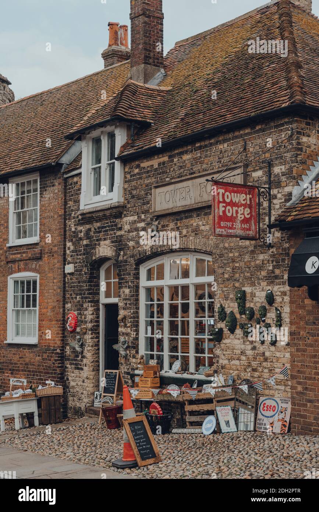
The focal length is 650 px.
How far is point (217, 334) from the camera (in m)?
11.578
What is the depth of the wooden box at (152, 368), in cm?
1305.5
